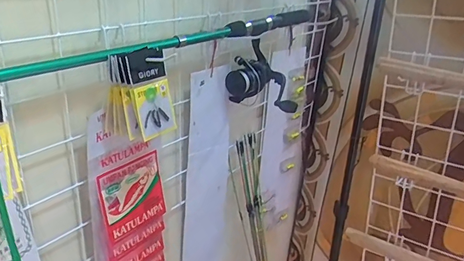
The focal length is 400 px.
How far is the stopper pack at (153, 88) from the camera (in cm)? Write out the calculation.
Opposite edges: (141, 49), (158, 136)
True size ≈ 10.0 cm
Size in pixels = sqrt((158 - 141)^2 + (136 - 49)^2) = 89 px
Distance from the camera = focal length * true size / size in pixels = 400 * 10.0 / 89 = 44.9 cm
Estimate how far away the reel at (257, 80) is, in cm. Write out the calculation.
Opposite edges: (252, 39), (295, 112)
True size ≈ 13.6 cm
Size in pixels = sqrt((295 - 252)^2 + (112 - 39)^2) = 85 px
Distance from the camera = focal length * true size / size in pixels = 400 * 13.6 / 85 = 64.0 cm
